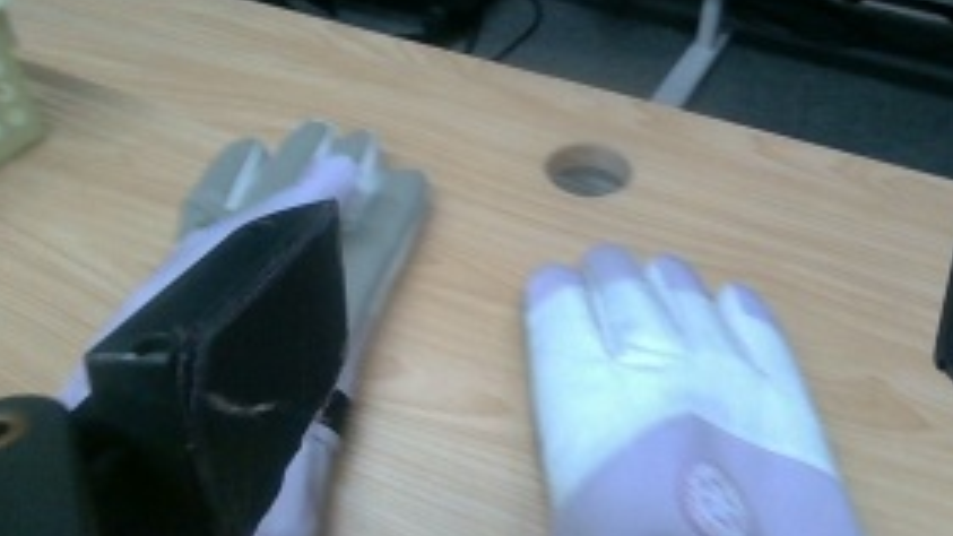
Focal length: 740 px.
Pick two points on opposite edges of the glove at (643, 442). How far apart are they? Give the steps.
Physical span ≈ 10.0 cm
Opposite edges: (544, 455), (816, 420)
Apparent span = √((816 − 544)² + (455 − 420)²) = 274 px
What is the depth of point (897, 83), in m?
1.73
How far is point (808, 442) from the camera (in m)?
0.26
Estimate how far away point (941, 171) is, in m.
1.47
